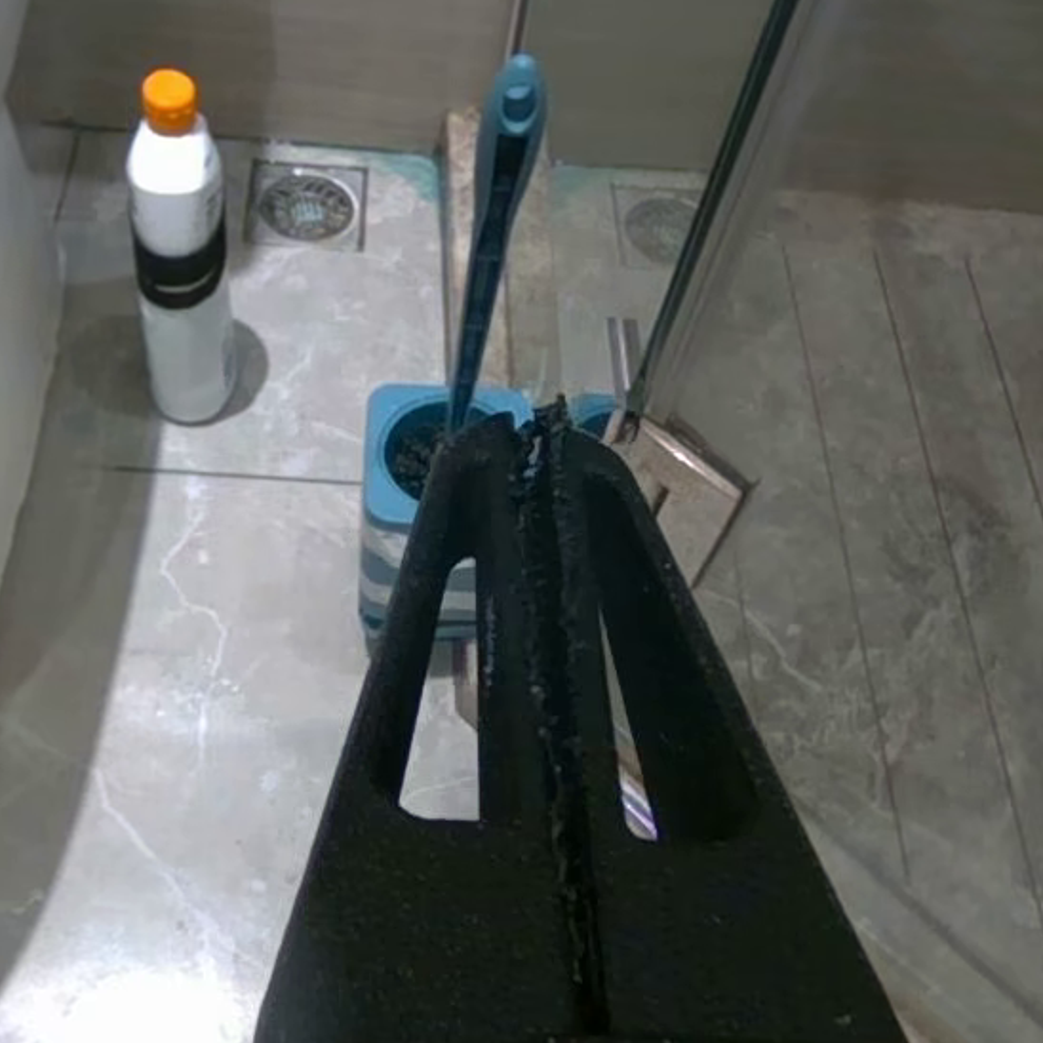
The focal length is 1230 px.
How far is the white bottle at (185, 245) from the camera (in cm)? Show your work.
True size ~ 6.0 cm
Edge pixels: (132, 251), (226, 242)
Size in the image = sqrt((226 - 132)**2 + (251 - 242)**2) = 94 px
Distance = focal length * true size / size in the image = 1230 * 6.0 / 94 = 78.5 cm
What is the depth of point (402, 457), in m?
0.721
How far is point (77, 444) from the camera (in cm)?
89.4
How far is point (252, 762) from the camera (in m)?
0.779
